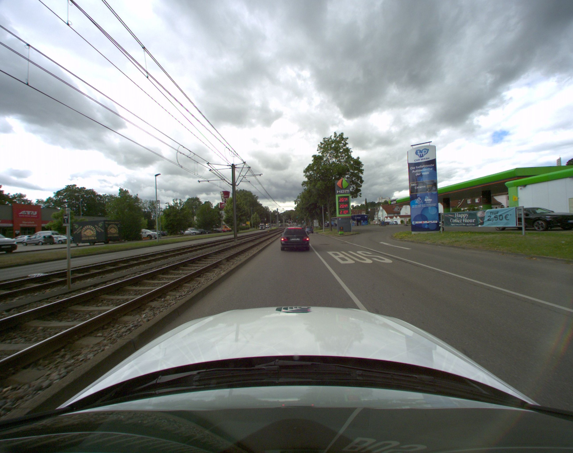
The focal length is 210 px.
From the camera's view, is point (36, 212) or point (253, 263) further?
point (36, 212)

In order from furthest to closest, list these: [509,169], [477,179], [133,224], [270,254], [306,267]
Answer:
[133,224] > [477,179] > [509,169] > [270,254] > [306,267]

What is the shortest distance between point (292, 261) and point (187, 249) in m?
10.5

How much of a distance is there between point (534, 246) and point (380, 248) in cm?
616

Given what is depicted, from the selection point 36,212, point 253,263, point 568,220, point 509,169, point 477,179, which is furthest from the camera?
point 36,212

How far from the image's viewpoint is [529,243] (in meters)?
8.92

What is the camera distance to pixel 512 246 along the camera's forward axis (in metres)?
9.12

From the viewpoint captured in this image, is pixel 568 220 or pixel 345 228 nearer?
pixel 568 220

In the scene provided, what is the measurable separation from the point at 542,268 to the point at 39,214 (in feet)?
266

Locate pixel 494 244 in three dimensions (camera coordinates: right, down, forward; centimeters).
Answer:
(942, 88, 989)

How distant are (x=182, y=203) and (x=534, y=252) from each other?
157 ft

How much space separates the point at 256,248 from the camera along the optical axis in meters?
13.7

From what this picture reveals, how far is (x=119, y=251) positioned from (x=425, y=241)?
24.5m

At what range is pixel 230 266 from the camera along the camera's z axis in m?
7.62

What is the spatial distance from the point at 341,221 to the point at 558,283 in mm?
26121

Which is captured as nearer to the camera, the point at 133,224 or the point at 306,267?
the point at 306,267

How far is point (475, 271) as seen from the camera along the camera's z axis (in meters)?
6.42

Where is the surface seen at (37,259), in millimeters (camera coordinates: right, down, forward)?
(-15627, 2100, 13267)

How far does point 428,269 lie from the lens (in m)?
7.03

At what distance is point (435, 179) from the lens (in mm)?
17864

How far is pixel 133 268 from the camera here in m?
7.55

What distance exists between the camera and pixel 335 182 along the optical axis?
3228cm

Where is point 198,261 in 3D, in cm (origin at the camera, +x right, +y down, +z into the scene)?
(-405, 156, 941)
